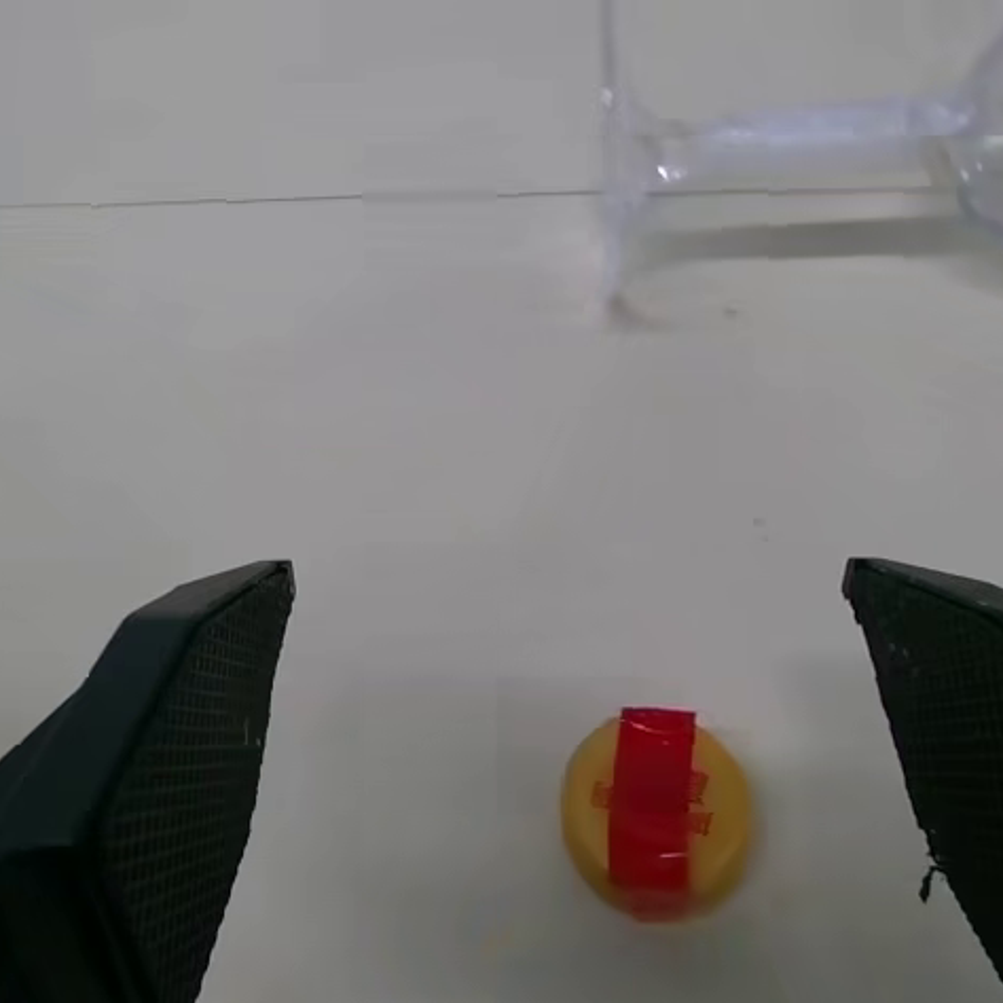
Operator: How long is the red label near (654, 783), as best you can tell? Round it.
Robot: around 3 cm
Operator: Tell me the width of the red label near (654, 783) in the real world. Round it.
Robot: The red label near (654, 783): about 1 cm.
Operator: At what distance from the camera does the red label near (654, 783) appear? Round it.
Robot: Around 13 cm.
